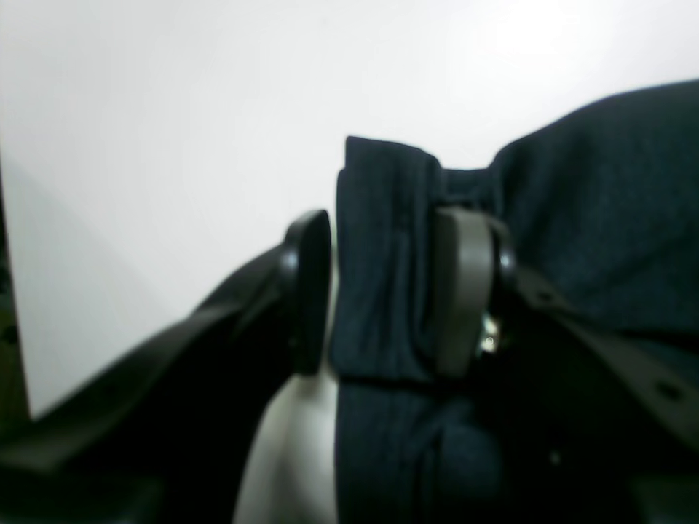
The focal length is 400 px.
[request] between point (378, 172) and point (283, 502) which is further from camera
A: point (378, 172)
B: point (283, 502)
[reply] B: point (283, 502)
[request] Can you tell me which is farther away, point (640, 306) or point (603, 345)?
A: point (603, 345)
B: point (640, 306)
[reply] B: point (640, 306)
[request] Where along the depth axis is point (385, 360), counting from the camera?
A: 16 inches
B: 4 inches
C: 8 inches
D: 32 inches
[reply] B: 4 inches
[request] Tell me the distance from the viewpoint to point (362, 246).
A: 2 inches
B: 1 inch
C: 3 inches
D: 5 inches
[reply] D: 5 inches
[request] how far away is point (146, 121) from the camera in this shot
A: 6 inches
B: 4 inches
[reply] A: 6 inches
